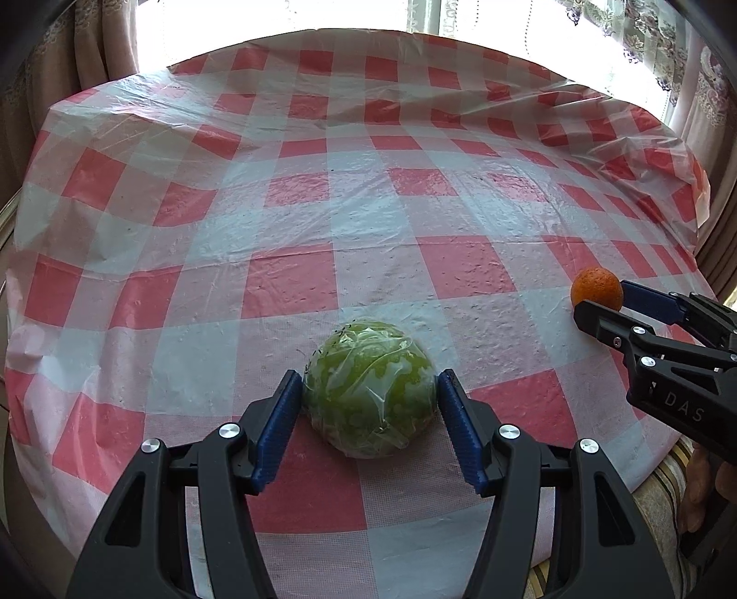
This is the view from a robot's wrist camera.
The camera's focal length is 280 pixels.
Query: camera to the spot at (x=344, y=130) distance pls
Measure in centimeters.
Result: 33.9cm
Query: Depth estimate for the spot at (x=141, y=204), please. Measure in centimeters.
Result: 19.0cm
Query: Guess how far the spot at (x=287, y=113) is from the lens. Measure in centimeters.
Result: 32.7cm
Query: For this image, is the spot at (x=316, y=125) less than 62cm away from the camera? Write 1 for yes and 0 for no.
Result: 1
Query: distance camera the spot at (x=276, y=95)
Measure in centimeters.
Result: 32.5cm
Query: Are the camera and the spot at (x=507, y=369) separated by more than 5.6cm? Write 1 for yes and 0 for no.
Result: 1
